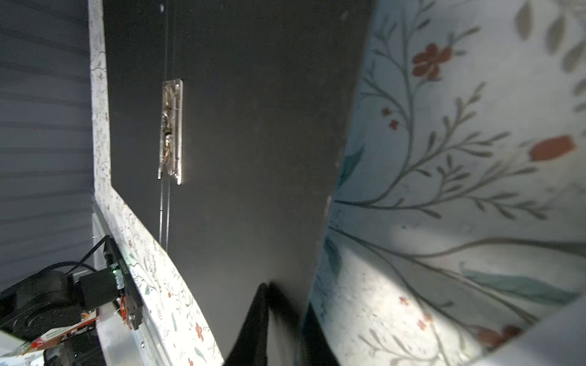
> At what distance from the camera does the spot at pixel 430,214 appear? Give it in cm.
8.8
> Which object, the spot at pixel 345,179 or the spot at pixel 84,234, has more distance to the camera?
spot at pixel 84,234
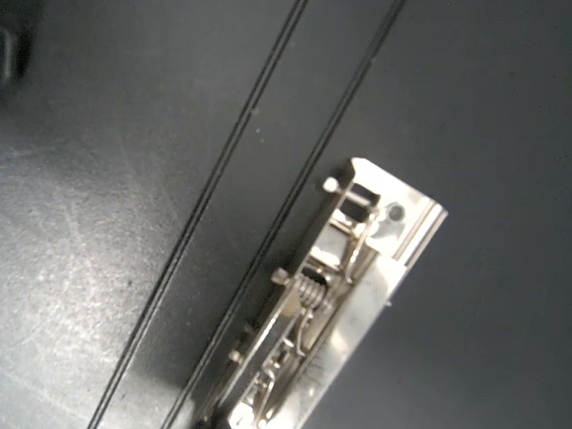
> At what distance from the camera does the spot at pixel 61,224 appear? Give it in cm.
8.0
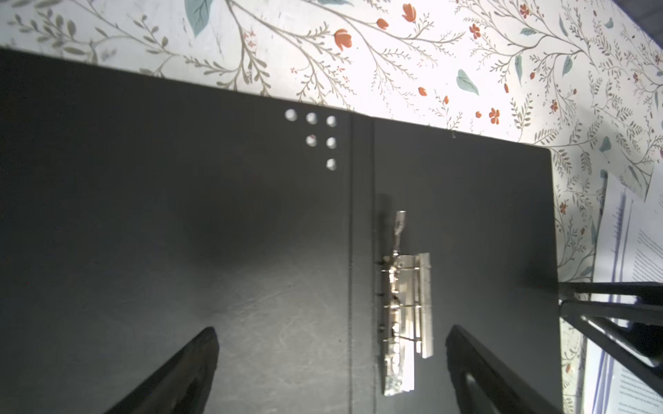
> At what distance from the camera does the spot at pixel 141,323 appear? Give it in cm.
12.9
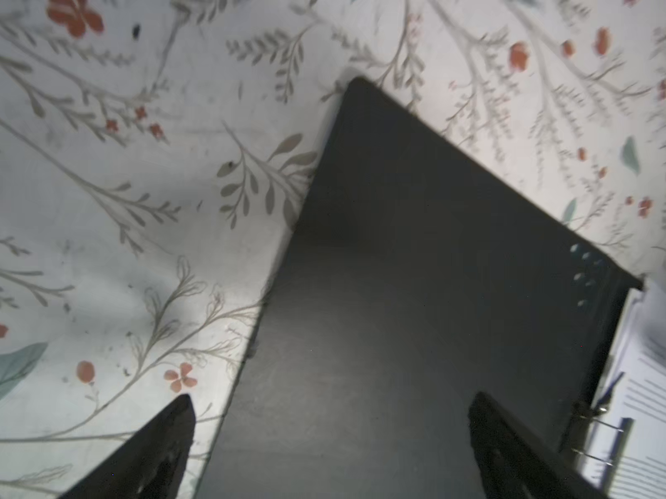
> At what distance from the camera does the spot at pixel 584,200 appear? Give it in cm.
19.5
